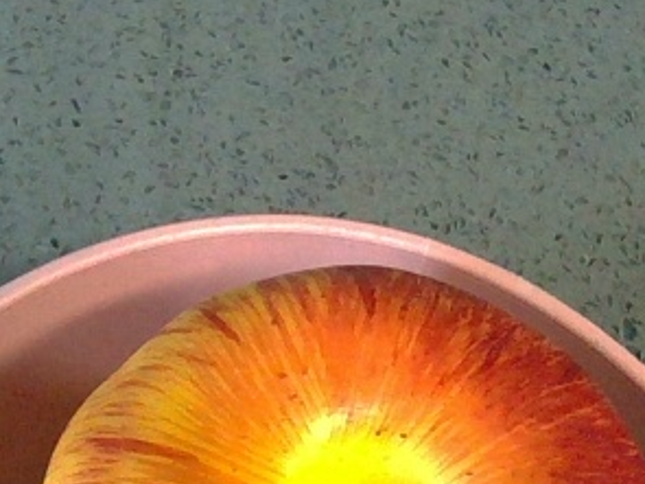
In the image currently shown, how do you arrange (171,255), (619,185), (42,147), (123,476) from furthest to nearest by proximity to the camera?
(619,185) → (42,147) → (171,255) → (123,476)

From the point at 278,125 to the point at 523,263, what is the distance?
63 mm

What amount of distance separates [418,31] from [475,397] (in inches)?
6.25

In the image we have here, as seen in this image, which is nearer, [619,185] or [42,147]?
[42,147]

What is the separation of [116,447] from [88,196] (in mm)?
115

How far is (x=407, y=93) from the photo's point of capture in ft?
0.710

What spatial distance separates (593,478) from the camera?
8.3cm

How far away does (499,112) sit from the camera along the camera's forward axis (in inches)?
8.58

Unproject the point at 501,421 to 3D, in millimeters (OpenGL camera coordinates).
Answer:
(17, -17, -84)

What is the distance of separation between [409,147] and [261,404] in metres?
0.133

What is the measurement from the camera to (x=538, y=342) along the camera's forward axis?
0.091 meters

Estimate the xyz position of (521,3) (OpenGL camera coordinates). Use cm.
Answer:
(5.1, 6.2, -24.0)

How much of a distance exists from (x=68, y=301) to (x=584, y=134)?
5.75 inches

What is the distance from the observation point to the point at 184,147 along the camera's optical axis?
7.77 inches

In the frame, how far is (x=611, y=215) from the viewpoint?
20.7cm

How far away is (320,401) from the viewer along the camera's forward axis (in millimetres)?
83

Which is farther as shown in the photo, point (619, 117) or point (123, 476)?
point (619, 117)

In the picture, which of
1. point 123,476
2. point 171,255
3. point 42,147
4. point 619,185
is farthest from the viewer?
point 619,185

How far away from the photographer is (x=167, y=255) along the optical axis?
11.7 centimetres

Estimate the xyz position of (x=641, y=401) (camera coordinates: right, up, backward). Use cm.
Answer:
(4.0, -2.1, -11.3)

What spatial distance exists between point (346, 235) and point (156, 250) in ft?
0.083

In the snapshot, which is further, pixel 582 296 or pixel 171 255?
pixel 582 296

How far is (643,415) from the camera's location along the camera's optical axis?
0.114 m
